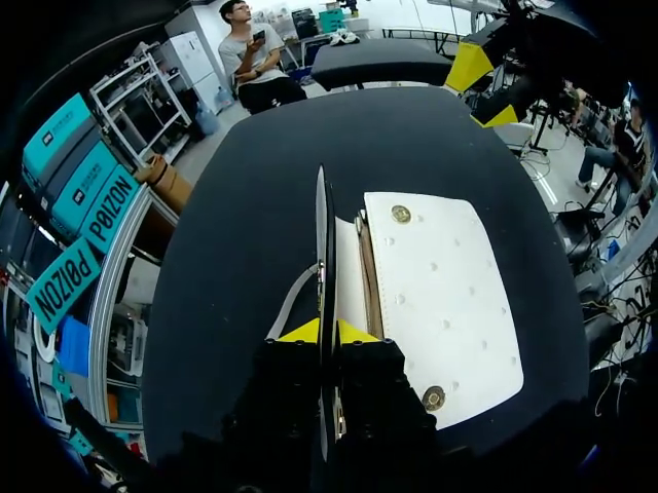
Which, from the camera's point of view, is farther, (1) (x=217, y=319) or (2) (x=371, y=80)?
(2) (x=371, y=80)

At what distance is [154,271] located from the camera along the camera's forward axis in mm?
903

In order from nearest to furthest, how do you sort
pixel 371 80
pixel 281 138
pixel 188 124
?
pixel 281 138 → pixel 371 80 → pixel 188 124

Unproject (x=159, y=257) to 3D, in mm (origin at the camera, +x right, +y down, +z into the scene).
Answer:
(-1199, 93, 1206)

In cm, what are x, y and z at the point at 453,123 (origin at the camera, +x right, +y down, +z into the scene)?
(26.5, -25.5, 35.3)

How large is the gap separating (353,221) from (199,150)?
3.200 m

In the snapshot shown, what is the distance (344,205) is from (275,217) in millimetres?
105

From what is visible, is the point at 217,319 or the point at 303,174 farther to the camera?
the point at 303,174

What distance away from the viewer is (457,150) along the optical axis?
12.23 inches

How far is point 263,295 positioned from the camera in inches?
10.06

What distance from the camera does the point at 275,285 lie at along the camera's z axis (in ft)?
0.850

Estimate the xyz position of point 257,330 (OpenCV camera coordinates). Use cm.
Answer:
(-8.4, 10.1, 23.3)

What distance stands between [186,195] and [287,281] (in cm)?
91.1

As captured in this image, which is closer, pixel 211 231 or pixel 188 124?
pixel 211 231

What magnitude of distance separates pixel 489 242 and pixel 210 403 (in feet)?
1.341

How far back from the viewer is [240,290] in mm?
266

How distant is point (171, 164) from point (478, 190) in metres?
3.758

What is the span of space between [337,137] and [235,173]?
0.731ft

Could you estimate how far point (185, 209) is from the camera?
1.313ft

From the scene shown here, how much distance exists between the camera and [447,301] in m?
0.148

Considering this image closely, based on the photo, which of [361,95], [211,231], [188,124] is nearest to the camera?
[211,231]

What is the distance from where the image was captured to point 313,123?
44.7cm

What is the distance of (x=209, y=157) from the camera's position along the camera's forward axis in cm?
227.4
